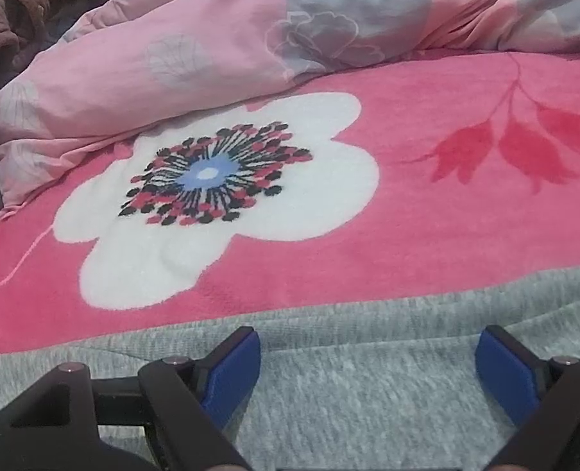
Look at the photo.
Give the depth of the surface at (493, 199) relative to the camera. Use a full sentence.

The camera is separated from the surface at (493, 199) by 22.7 cm.

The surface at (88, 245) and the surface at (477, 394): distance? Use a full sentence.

A string stretched from the surface at (88, 245) to the surface at (477, 394) would measure 24.7 cm.

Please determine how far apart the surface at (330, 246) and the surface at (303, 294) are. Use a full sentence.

The distance separating the surface at (330, 246) and the surface at (303, 294) is roughly 3.6 cm.

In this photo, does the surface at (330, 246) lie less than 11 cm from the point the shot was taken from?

no

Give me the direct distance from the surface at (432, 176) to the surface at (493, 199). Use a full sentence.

From the surface at (432, 176) to the surface at (493, 199) it is 4.1 cm.

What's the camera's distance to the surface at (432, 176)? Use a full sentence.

From where the picture was taken, the surface at (432, 176) is about 25.7 cm away.

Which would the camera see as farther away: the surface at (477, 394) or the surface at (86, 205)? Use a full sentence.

Of the surface at (477, 394) and the surface at (86, 205), the one sitting further away is the surface at (86, 205).

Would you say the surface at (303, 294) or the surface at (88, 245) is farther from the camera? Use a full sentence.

Ranking the surface at (303, 294) and the surface at (88, 245) by depth, the farther comes out as the surface at (88, 245).

